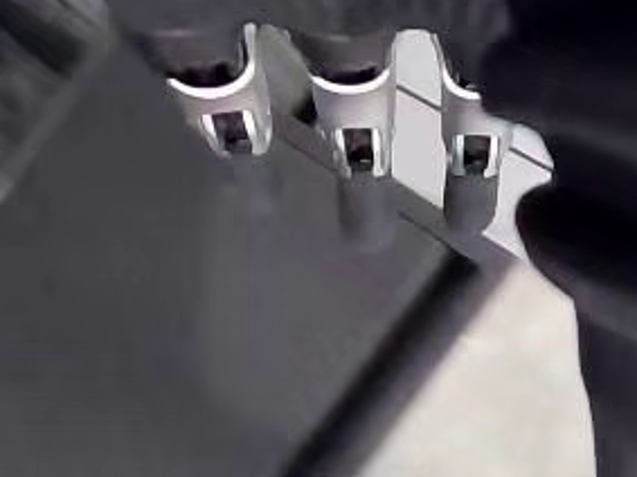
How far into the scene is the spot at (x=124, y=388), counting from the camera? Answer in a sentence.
The spot at (x=124, y=388) appears at a camera distance of 38.5 centimeters.

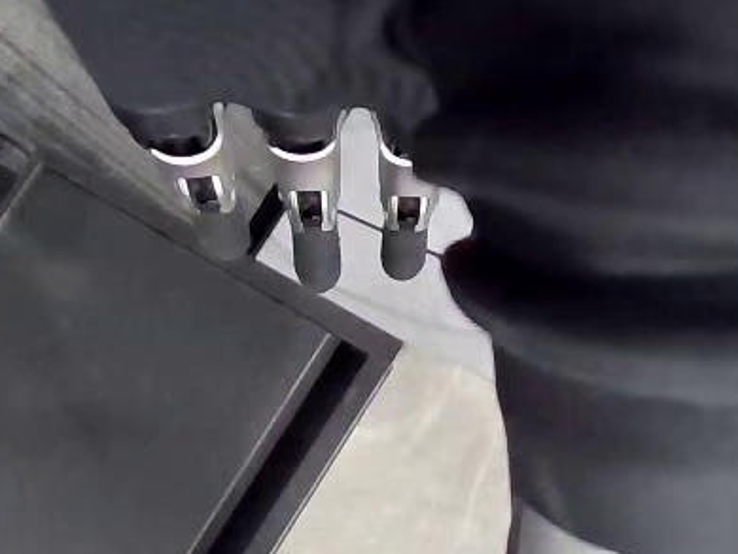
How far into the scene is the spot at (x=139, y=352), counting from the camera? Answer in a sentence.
The spot at (x=139, y=352) appears at a camera distance of 34.6 centimeters.

